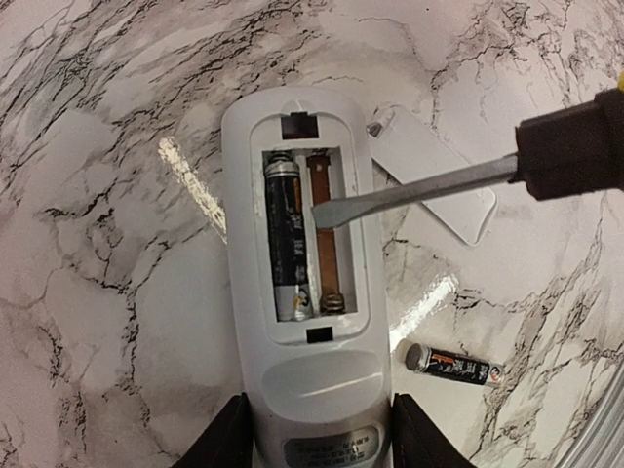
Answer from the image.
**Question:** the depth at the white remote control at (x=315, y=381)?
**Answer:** It's 8.0 cm away.

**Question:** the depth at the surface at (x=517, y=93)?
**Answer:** It's 13.4 cm away.

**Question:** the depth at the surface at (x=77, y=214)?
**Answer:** It's 9.1 cm away.

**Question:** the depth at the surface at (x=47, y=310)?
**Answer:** It's 8.5 cm away.

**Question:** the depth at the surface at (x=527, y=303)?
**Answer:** It's 12.2 cm away.

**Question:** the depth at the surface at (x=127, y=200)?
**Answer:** It's 9.5 cm away.

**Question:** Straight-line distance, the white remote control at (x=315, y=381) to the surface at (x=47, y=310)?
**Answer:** Approximately 9.4 cm.

